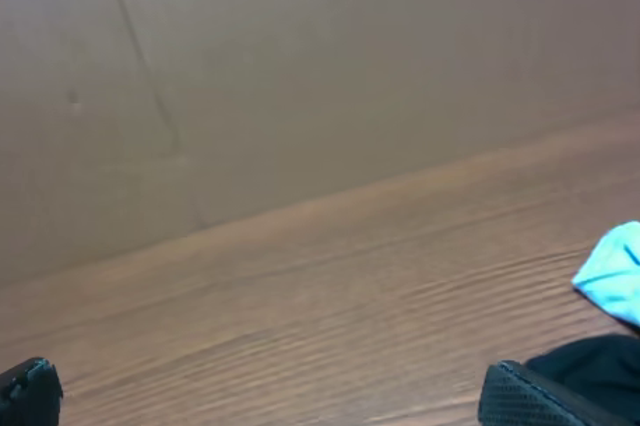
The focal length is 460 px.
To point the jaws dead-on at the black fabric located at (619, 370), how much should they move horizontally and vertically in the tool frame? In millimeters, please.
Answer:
Go 202 mm right and 118 mm down.
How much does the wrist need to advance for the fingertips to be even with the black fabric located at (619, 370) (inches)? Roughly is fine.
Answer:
Around 5 in forward.
